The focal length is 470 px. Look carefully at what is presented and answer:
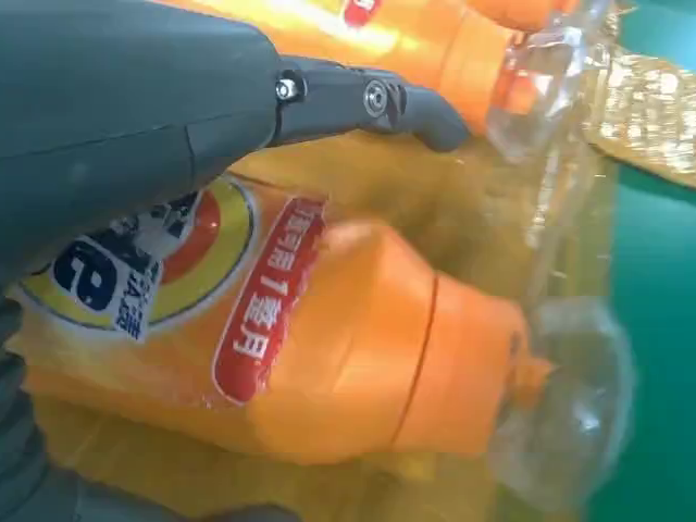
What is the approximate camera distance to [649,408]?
17.0cm

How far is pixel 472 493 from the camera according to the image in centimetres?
15.2

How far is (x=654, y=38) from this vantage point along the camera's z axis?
0.29 meters

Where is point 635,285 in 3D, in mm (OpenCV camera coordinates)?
(124, 11, 198)

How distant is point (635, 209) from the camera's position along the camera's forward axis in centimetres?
21.9

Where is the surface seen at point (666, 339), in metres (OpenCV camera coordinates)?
(0.129, 0.032, 0.185)

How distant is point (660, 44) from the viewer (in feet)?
0.94

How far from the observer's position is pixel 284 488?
0.492 feet

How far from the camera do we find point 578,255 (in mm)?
205

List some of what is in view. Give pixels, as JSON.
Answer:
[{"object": "crinkled sheet", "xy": [693, 136]}]

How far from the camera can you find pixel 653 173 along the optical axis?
0.756 ft
